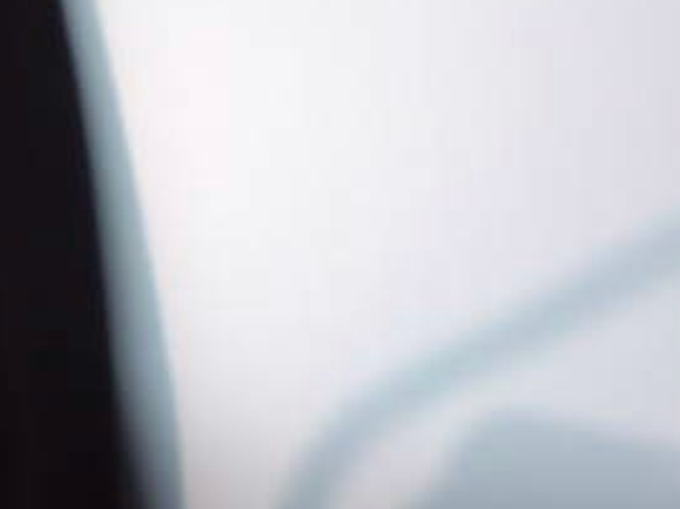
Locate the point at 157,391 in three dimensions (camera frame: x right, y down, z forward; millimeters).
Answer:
(-19, 14, 118)

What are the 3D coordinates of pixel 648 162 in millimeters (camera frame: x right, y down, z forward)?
(25, -8, 98)

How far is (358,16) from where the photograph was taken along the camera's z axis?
104mm

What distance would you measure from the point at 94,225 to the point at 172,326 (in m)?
0.013

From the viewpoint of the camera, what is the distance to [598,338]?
103mm

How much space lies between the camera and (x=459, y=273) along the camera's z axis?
0.105 m

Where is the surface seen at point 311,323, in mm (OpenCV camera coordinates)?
(-3, 7, 111)

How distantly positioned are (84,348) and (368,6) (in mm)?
46

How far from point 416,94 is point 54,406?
5.0cm

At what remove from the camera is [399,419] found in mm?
110

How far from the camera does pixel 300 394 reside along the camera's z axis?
0.371 feet

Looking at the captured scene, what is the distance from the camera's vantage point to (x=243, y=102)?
0.357 ft

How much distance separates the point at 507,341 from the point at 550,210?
13 millimetres

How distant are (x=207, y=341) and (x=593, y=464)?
0.125 ft

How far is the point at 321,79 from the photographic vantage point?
4.17 inches

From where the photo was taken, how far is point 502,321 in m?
0.105

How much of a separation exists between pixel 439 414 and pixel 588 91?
0.032 metres

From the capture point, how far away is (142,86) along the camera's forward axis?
0.111 m
